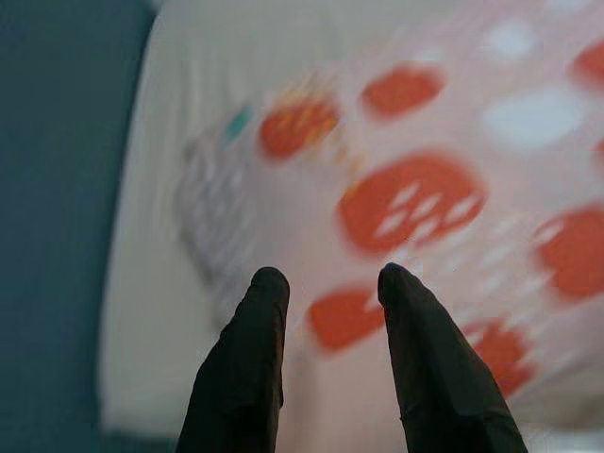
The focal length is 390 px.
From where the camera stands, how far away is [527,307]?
0.735 feet

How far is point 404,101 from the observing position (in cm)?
28.7

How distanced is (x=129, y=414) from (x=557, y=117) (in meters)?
0.474

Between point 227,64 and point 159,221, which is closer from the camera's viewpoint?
point 159,221

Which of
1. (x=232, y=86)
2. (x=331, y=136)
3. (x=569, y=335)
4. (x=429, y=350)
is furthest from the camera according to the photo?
(x=232, y=86)

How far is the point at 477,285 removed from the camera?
0.231m

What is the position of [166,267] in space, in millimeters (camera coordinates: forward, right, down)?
(465, -167, 50)

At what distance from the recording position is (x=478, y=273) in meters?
0.232

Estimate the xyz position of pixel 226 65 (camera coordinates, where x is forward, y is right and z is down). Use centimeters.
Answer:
(64.2, -13.0, -26.8)

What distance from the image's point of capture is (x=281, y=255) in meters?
0.287

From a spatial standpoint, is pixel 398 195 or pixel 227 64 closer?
pixel 398 195

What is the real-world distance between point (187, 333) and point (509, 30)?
40.6cm

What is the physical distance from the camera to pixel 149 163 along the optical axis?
0.567 m

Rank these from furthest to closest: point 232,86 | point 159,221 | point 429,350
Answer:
point 232,86 > point 159,221 > point 429,350

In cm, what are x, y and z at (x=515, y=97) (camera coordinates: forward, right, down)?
(26.3, 14.4, -8.8)

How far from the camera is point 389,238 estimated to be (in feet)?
0.827

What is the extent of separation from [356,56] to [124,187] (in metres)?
0.393

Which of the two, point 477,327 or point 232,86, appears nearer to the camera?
point 477,327

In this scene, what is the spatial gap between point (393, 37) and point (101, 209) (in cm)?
46.0

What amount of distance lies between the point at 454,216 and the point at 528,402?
119mm

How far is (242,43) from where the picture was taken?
663 millimetres

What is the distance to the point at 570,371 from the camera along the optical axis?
227 mm

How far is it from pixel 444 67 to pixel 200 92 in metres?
0.445
